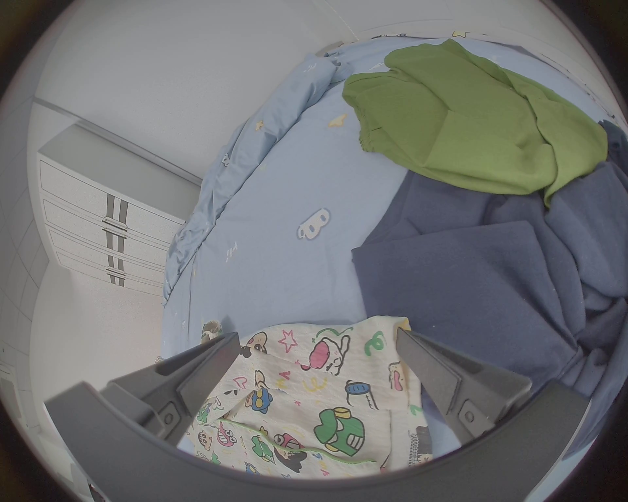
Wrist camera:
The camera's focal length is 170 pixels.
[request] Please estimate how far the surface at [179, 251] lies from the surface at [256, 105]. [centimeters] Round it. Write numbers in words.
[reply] One hundred seventeen centimetres
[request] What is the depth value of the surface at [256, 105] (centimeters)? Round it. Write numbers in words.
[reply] One hundred one centimetres
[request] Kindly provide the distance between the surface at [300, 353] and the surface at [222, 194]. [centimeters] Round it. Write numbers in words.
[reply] Fifty-two centimetres
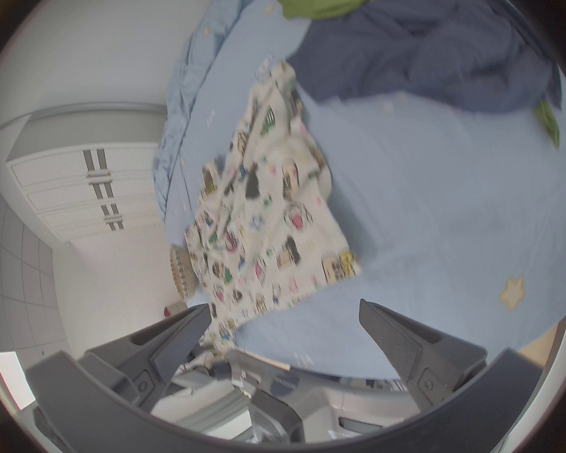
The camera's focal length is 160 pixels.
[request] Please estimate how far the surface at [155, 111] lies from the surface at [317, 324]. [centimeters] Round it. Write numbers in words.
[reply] Two hundred two centimetres
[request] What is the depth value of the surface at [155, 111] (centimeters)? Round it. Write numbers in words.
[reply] One hundred eleven centimetres
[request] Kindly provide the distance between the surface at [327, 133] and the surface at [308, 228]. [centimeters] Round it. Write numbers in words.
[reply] Twelve centimetres
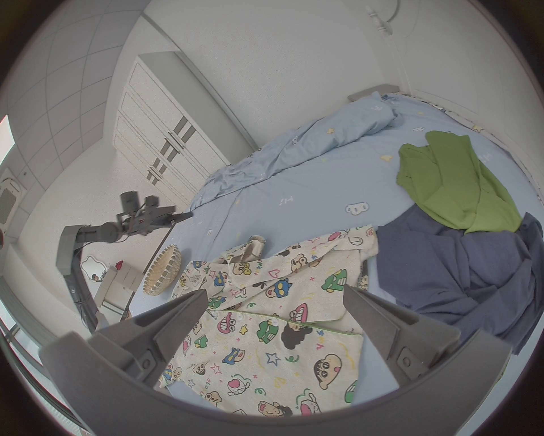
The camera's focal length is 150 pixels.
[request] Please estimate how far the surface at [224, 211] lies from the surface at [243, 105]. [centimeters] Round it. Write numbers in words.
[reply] One hundred thirty-three centimetres
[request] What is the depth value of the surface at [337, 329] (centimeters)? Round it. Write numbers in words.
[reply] Seventeen centimetres
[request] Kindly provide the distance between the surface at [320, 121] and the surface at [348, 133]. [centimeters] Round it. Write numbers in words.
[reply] Twenty-one centimetres
